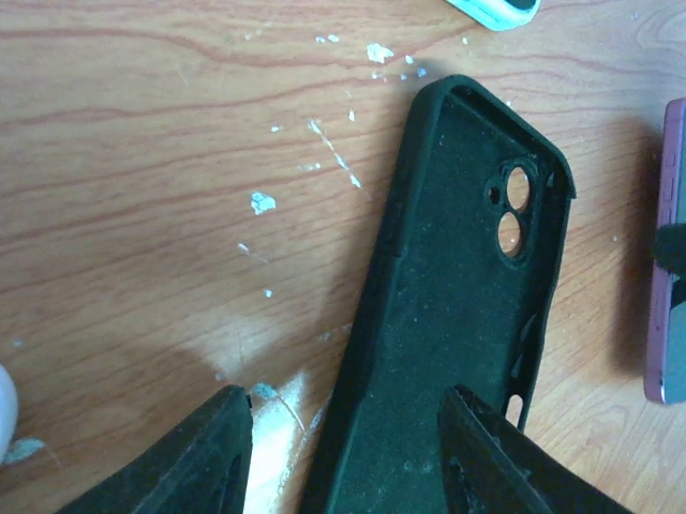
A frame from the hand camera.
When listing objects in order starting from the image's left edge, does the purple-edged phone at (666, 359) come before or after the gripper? after
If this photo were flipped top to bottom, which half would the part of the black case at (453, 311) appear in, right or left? right
